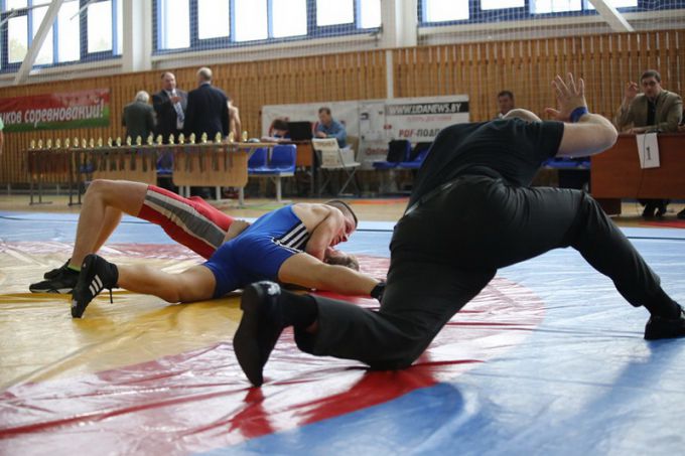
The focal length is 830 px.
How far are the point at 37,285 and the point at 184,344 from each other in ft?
4.45

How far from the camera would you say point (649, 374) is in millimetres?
2123

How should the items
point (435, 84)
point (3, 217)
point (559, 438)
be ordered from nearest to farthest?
1. point (559, 438)
2. point (3, 217)
3. point (435, 84)

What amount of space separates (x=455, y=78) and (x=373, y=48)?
165 cm

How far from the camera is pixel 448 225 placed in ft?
7.32

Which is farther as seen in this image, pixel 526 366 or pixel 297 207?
pixel 297 207

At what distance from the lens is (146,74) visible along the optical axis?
1596 centimetres

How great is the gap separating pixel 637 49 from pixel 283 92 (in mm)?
5947

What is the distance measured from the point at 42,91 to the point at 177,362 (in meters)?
16.6

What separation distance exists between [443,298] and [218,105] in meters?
9.12

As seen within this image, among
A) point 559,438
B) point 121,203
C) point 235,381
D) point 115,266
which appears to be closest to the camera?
point 559,438

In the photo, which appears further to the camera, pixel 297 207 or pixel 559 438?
pixel 297 207

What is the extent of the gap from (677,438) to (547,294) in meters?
1.81

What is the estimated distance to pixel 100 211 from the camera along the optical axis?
3682 mm

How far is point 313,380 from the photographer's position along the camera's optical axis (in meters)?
2.13

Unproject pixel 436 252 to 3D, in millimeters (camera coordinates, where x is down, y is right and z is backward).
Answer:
(65, 254, -2246)

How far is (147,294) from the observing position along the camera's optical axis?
3.35 metres

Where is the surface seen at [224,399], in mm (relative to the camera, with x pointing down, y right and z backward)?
(406, -280, -1974)

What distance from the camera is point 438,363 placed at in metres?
2.28

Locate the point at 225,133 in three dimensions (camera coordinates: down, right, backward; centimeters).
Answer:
(-129, -159, -1131)

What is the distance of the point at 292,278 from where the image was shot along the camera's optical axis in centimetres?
324

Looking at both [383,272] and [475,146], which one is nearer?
[475,146]

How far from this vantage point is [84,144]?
36.8 feet
